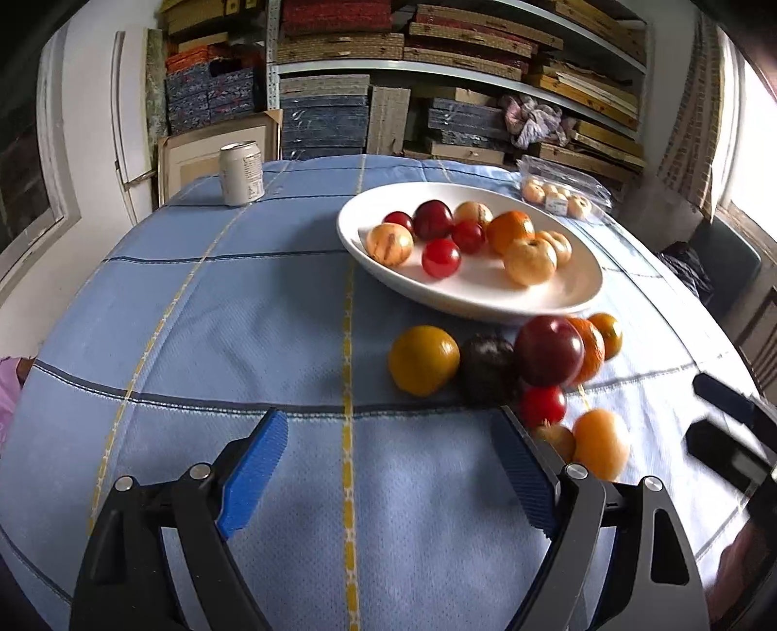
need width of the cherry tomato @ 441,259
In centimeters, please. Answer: 3.1 centimeters.
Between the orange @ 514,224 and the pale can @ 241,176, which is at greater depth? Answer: The pale can.
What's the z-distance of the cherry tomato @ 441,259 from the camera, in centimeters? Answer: 21.8 centimeters.
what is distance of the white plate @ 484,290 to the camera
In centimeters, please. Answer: 23.0 centimeters.
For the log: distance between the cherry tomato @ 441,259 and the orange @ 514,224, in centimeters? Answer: 8.9 centimeters.
